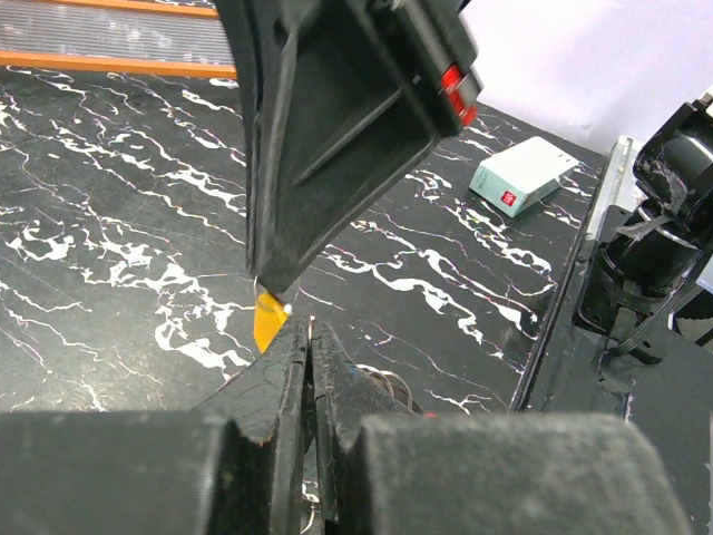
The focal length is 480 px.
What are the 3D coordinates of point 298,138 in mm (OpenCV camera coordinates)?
(-19, -42, 158)

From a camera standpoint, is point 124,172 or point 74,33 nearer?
point 124,172

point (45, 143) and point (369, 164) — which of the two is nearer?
point (369, 164)

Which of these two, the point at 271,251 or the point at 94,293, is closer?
the point at 271,251

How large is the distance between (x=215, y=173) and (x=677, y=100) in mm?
571

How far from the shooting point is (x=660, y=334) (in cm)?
40.1

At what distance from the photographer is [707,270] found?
501 mm

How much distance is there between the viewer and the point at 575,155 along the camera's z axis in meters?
0.624

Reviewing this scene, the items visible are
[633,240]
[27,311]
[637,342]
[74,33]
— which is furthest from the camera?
[74,33]

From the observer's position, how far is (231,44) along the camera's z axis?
0.167m

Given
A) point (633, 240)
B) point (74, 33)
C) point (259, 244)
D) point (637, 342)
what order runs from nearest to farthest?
point (259, 244) < point (637, 342) < point (633, 240) < point (74, 33)

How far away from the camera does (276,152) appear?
0.500ft

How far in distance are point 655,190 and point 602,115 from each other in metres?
0.326

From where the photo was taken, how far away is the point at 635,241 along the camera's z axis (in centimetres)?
41.6

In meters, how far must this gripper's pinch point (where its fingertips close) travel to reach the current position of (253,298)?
0.197

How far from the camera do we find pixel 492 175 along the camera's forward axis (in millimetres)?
480

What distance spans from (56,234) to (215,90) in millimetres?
267

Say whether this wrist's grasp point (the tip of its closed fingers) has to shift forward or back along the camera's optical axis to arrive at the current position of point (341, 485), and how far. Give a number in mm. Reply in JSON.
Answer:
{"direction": "back", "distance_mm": 99}

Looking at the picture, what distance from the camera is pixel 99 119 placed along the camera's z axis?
44.1cm

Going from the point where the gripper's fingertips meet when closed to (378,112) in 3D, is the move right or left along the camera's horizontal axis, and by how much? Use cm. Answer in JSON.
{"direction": "right", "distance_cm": 2.2}

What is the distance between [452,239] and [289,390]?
0.367 m

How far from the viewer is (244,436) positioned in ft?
0.130

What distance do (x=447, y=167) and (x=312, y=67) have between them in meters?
0.385

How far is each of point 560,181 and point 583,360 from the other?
228 millimetres

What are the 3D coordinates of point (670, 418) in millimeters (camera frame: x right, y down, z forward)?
(219, 106, 352)

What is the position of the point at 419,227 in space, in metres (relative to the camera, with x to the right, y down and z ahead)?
(0.055, -0.035, 0.438)

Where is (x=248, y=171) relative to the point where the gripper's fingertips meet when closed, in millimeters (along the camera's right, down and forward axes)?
(-22, -52, 15)
